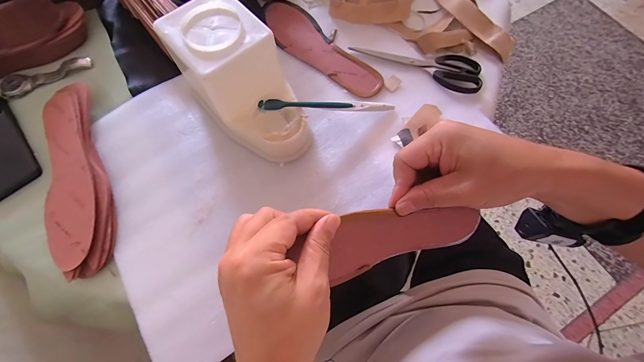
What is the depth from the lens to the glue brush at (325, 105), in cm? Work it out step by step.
Opposite edges: (257, 105), (393, 105)
Physical size across the view ≈ 17.8 cm
Size in the image = 393 − 257 = 136 px
Focal length ≈ 280 px
Distance = focal length × physical size ÷ size in the image = 280 × 17.8 ÷ 136 = 36.6 cm
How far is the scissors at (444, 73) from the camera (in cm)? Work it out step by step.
Opposite edges: (348, 47), (479, 90)
Physical size across the view ≈ 21.4 cm
Size in the image = √((479 − 348)² + (90 − 47)²) = 138 px
Distance = focal length × physical size ÷ size in the image = 280 × 21.4 ÷ 138 = 43.4 cm
